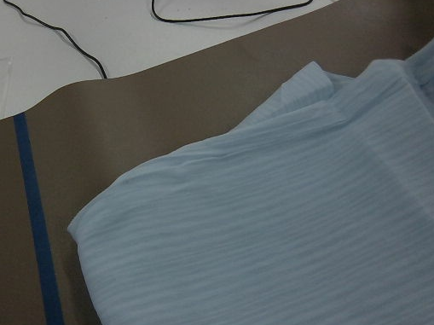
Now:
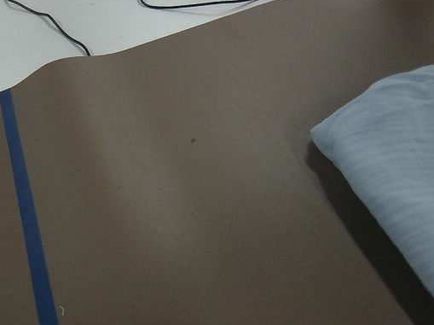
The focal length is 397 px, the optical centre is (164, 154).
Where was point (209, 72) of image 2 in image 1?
[222, 96]
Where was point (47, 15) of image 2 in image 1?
[61, 30]
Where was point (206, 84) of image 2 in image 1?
[219, 108]
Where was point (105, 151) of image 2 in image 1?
[117, 178]
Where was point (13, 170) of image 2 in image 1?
[27, 197]
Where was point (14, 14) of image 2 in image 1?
[29, 29]
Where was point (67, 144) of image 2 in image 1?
[80, 171]
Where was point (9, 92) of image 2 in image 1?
[24, 116]
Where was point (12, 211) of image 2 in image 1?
[26, 240]
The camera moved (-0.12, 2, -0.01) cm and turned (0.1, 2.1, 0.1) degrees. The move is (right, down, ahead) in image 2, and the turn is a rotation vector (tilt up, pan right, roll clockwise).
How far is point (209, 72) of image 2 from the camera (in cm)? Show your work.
In image 1: (222, 96)
Lens distortion: small
Corrected for the turn = (222, 96) rotated by (-0.1, -2.1, -0.1) degrees = (207, 97)
Shift in y = 97 - 72 = 25 px
Pixels from centre = 97 - 154 = -57 px
Depth = (focal length * move down - pixels from centre * move ahead) / shift = (397 * 2 - (-57) * (-0.01)) / 25 = (794 - 0.57) / 25 = 793.43 / 25 = 31.7 cm
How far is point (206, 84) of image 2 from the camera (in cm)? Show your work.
In image 1: (219, 108)
Lens distortion: small
Corrected for the turn = (219, 108) rotated by (-0.1, -2.1, -0.1) degrees = (204, 109)
Shift in y = 109 - 84 = 25 px
Pixels from centre = 109 - 154 = -45 px
Depth = (focal length * move down - pixels from centre * move ahead) / shift = (397 * 2 - (-45) * (-0.01)) / 25 = (794 - 0.45) / 25 = 793.55 / 25 = 31.7 cm
